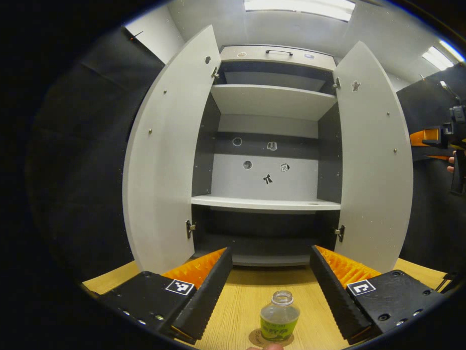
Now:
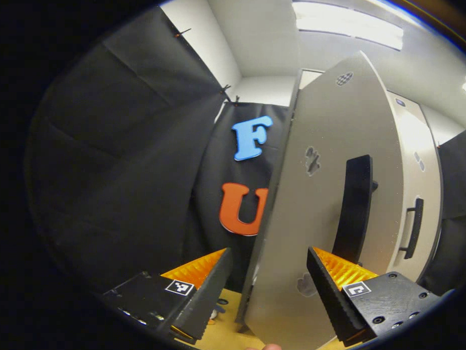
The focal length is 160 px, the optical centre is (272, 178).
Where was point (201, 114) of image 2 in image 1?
hidden
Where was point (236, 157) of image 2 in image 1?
hidden
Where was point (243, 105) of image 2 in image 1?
hidden
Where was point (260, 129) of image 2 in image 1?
hidden
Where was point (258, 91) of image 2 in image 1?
hidden
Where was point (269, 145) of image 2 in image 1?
hidden
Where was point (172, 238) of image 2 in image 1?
hidden
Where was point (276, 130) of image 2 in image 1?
hidden
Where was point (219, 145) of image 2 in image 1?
hidden
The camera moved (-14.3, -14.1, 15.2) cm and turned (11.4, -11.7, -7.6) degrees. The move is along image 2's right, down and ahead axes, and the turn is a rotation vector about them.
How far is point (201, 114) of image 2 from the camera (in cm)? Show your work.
In image 1: hidden, so can't triangulate
Depth by eye ≈ 81.1 cm
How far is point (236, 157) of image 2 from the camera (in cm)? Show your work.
In image 1: hidden, so can't triangulate
Depth by eye ≈ 94.6 cm
